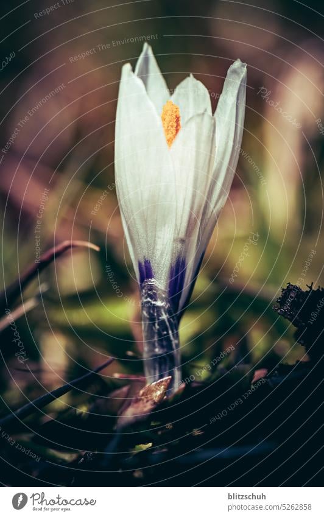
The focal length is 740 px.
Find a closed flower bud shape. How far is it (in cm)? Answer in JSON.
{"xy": [171, 189], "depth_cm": 14.2}
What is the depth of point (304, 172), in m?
0.17
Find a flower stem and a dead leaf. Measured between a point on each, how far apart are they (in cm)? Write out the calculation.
Flower stem: at (160, 336), depth: about 14.9 cm
Dead leaf: at (144, 403), depth: about 14.1 cm
Gap in the image plane: about 1.2 cm
Depth gap = 14.9 - 14.1 = 0.8 cm
Straight-line distance = sqrt(gap in the image plane^2 + depth gap^2) = sqrt(1.2^2 + 0.8^2) = 1.4 cm
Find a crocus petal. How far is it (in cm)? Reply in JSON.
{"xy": [223, 158], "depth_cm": 14.4}
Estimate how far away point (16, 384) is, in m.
0.16
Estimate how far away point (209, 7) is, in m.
0.17
